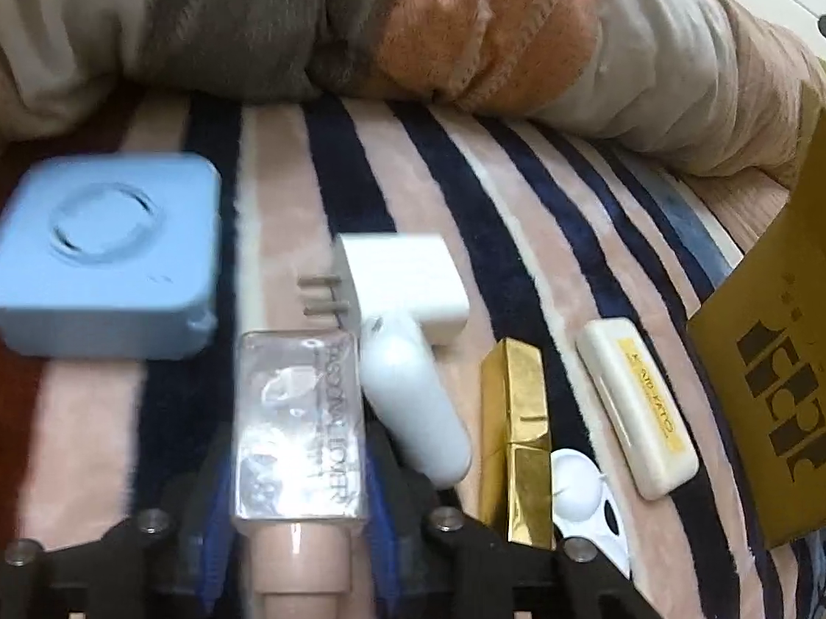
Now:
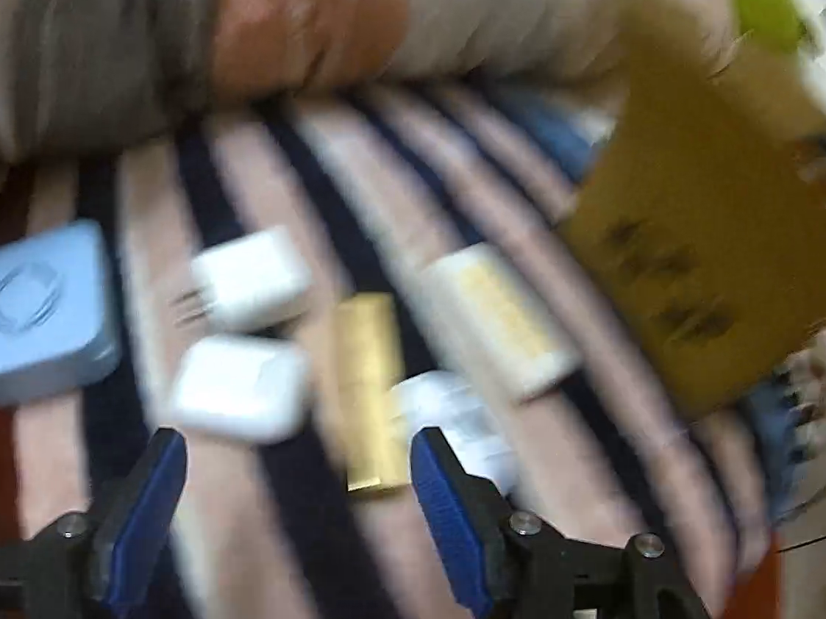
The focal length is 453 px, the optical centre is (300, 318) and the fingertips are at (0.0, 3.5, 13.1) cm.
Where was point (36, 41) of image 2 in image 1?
out of view
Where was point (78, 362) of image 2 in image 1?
[161, 324]
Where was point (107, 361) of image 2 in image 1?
[201, 334]
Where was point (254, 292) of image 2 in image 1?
[410, 300]
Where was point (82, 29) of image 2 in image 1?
out of view
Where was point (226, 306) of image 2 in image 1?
[366, 308]
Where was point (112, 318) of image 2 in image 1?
[216, 283]
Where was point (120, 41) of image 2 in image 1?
out of view
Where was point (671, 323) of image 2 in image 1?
[786, 442]
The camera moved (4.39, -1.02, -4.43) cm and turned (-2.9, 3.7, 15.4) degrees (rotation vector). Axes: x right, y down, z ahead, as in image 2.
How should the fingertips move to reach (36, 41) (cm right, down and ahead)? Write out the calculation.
Same point in image 1: out of view, so can't triangulate
Depth ≈ 16.3 cm
Right of the camera ≈ -13.0 cm
Down from the camera ≈ -13.6 cm
From the fingertips = (right, down, depth) - fingertips = (-13.0, -13.6, 16.3) - (0.0, 3.5, 13.1) = (-13.0, -17.1, 3.2) cm
Between the fingers? no
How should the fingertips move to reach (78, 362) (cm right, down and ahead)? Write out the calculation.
Same point in image 1: (161, 324)
Lens distortion: too large to triangulate
Depth ≈ 16.8 cm
Right of the camera ≈ -9.0 cm
Down from the camera ≈ 1.8 cm
From the fingertips = (right, down, depth) - fingertips = (-9.0, 1.8, 16.8) - (0.0, 3.5, 13.1) = (-9.0, -1.7, 3.7) cm
Between the fingers? no
